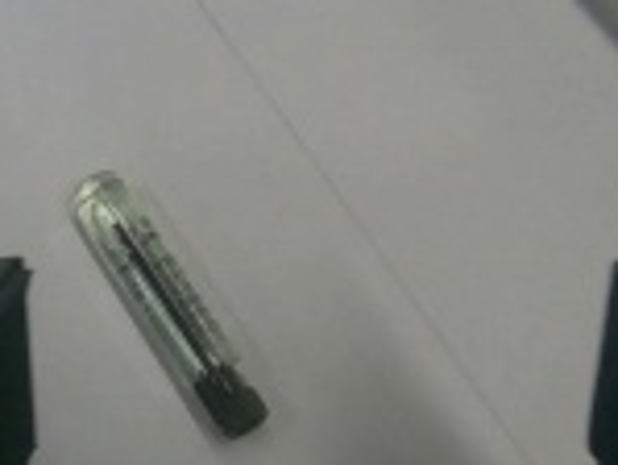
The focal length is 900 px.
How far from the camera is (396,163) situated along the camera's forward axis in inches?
6.51

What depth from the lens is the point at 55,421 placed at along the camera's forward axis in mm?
150

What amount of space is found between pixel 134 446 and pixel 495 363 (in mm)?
62

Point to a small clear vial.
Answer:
(172, 296)

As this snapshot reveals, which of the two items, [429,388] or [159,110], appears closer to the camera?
[429,388]

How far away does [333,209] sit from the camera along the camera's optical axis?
16.3 centimetres

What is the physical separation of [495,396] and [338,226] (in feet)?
0.130

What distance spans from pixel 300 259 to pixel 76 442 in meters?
0.050

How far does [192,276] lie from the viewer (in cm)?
15.9

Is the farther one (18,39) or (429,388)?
(18,39)

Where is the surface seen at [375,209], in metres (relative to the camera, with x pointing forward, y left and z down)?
(0.162, -0.011, -0.004)

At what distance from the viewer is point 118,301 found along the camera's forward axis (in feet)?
0.519

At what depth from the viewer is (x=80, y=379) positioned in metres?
0.153

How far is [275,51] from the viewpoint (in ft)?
0.576

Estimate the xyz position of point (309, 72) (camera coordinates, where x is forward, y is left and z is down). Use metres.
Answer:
(0.173, 0.001, -0.030)

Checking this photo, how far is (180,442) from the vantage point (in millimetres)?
148

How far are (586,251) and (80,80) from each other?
0.099m
